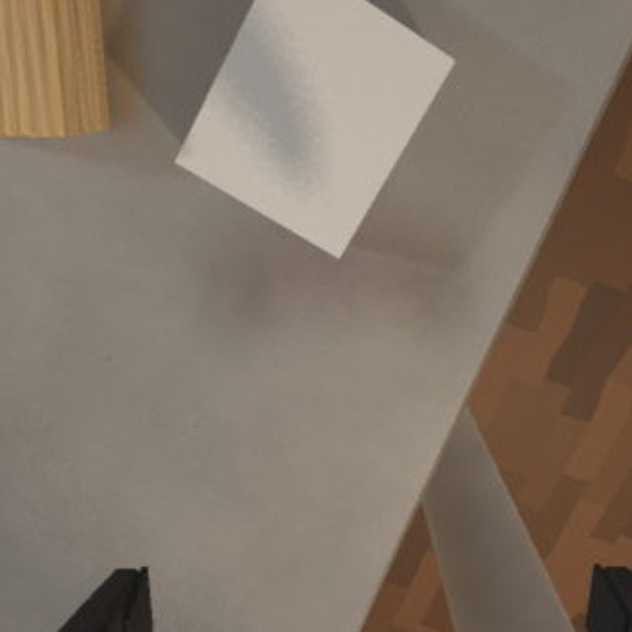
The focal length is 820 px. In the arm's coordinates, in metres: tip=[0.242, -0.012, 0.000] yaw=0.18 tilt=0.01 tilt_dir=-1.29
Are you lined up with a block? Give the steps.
Block: pixel (313, 105)
Going straight down, the gripper lands at: (351, 411)
Error right in the picture ≈ -0.010 m
Error up in the picture ≈ 0.086 m
Picture right, in the arm's axes = (cos(yaw), sin(yaw)) = (cos(0.18), sin(0.18)) = (0.984, 0.179)
Picture up, in the arm's axes = (-sin(yaw), cos(yaw)) = (-0.179, 0.984)
Move = error right × picture right + error up × picture up = -0.010 × (0.984, 0.179) + 0.086 × (-0.179, 0.984) = (-0.025, 0.083) m
Target = tip + move = (0.242, -0.012) + (-0.025, 0.083) = (0.217, 0.071) m
Length of the move = √((-0.025)² + 0.083²) = 0.087 m
Lined up (within 0.02 m)? 0.087 ≥ 0.02, so no
